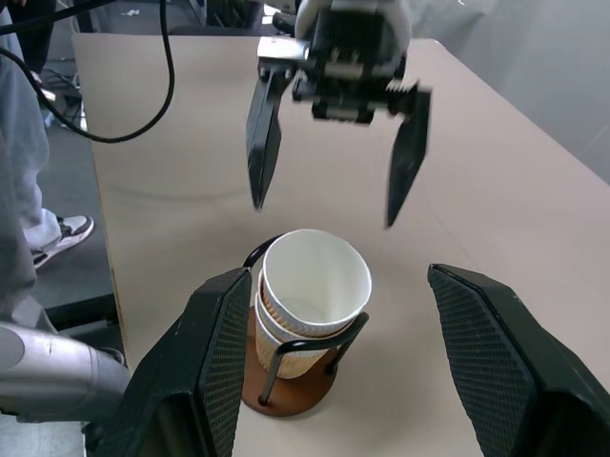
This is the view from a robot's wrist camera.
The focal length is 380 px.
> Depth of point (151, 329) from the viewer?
approx. 12.6 in
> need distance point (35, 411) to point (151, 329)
approx. 8.4 in
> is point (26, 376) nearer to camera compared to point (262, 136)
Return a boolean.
false
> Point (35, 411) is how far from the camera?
approx. 15.9 in
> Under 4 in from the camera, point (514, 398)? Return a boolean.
true
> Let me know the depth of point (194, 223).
approx. 15.8 in
